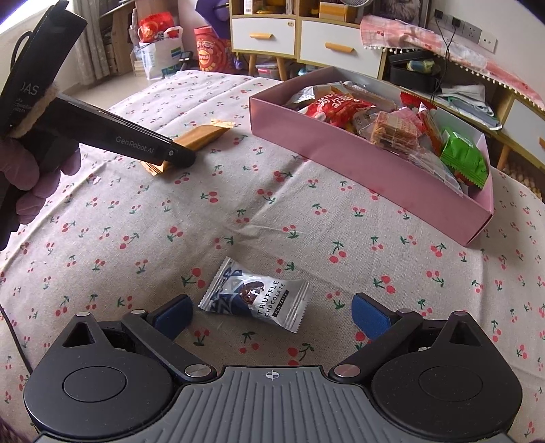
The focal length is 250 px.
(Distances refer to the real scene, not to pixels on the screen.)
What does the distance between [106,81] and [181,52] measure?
1.03m

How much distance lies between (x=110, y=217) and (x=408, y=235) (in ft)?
0.84

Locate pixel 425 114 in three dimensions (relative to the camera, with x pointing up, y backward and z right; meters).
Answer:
(0.121, -0.201, 0.152)

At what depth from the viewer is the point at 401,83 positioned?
2.507ft

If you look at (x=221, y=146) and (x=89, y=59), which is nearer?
(x=221, y=146)

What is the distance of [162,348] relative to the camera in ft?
0.21

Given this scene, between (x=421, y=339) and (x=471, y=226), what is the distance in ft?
0.49

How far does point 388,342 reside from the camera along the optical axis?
0.221ft

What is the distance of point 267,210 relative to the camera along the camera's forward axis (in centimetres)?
19.8

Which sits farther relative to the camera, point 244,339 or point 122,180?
point 122,180

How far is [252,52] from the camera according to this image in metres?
1.02

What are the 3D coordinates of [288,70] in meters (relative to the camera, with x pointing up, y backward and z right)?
(0.807, -1.057, 0.072)

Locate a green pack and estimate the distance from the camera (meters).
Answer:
[463, 160], 0.190 meters

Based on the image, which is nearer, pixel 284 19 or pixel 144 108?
pixel 144 108

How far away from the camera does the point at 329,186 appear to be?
0.713 feet

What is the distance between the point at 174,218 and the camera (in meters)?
0.19

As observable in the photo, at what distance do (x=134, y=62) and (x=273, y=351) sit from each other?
7.331 ft

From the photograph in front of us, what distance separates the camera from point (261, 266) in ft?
0.55
